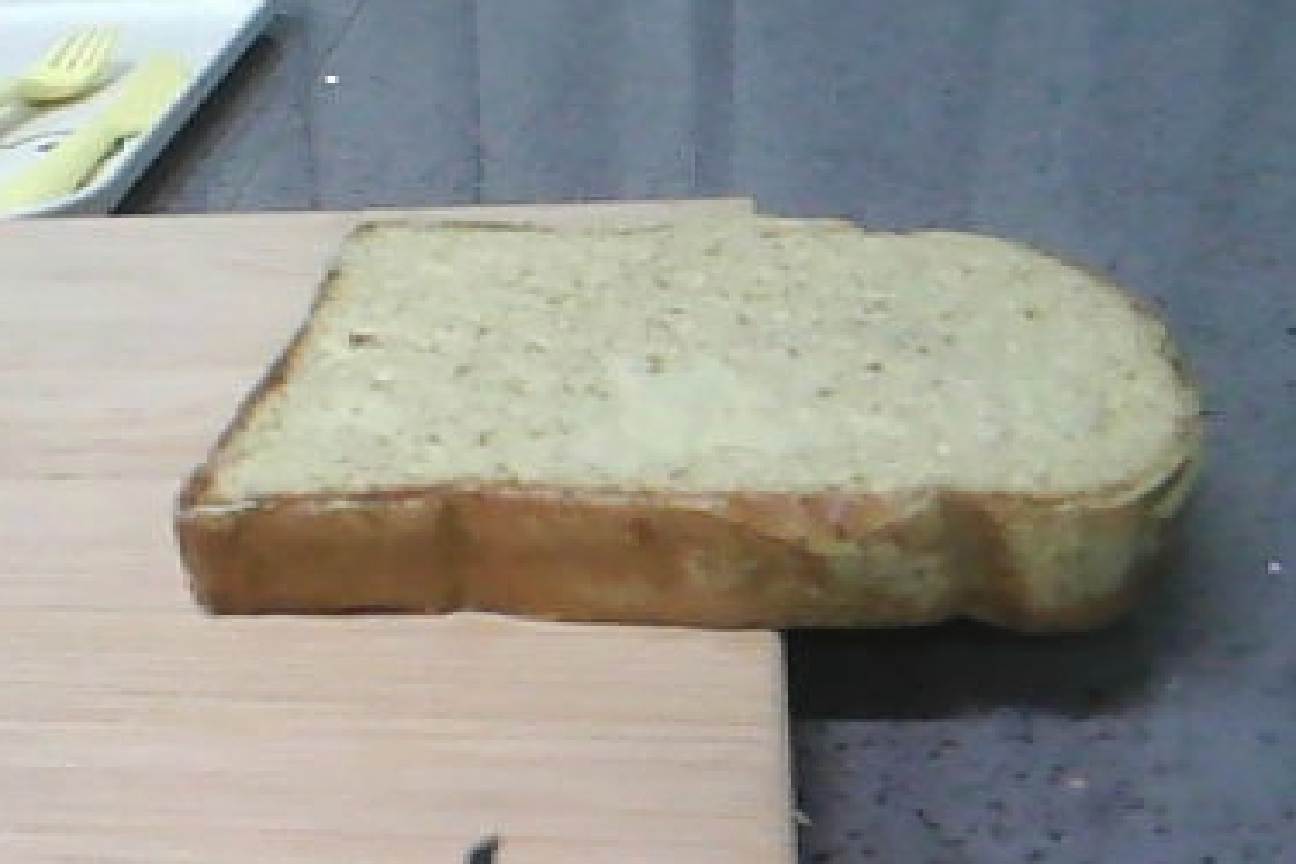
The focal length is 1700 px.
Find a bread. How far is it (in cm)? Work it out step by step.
Location: (744, 419)
Edges: (243, 404), (1196, 437)
Span in pixels = √((1196 - 243)² + (437 - 404)²) = 954 px
Actual span ≈ 14.0 cm
Distance = focal length · actual span / span in pixels = 1700 · 14.0 / 954 = 24.9 cm
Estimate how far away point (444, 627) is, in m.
0.243
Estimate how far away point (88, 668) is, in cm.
24.0
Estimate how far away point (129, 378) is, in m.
0.324
